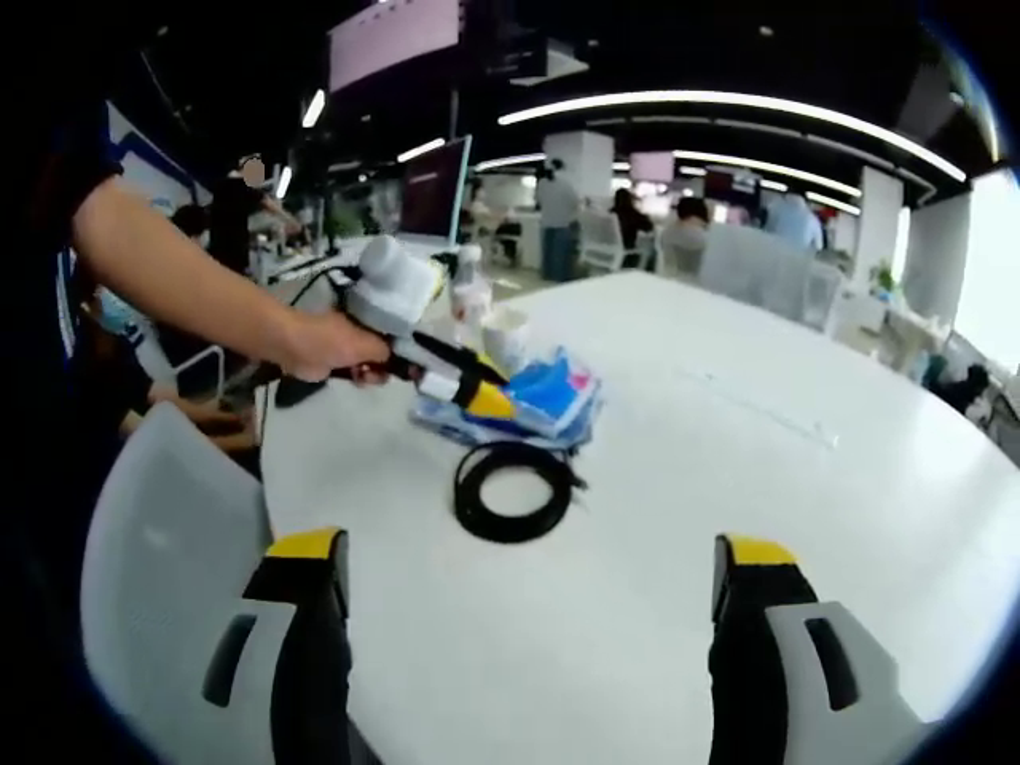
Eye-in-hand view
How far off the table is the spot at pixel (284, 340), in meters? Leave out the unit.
0.164

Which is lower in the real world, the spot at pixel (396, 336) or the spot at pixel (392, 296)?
spot at pixel (396, 336)

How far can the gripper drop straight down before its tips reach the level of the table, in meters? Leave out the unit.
0.130

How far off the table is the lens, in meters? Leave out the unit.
0.245

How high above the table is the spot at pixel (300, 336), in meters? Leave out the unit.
0.163

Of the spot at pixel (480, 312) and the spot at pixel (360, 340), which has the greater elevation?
spot at pixel (360, 340)

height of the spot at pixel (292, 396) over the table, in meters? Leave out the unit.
0.016

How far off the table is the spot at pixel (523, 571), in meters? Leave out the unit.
0.000

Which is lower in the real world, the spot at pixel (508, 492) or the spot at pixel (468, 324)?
spot at pixel (508, 492)

